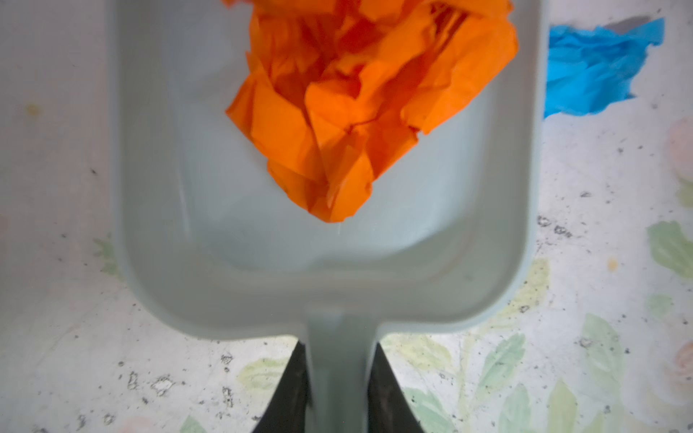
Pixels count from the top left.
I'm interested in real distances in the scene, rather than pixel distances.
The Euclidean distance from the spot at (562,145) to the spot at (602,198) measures 0.04 m.
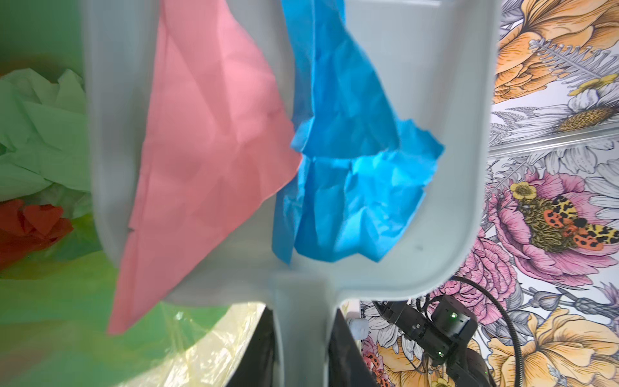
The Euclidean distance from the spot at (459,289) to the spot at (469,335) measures 0.42 m.
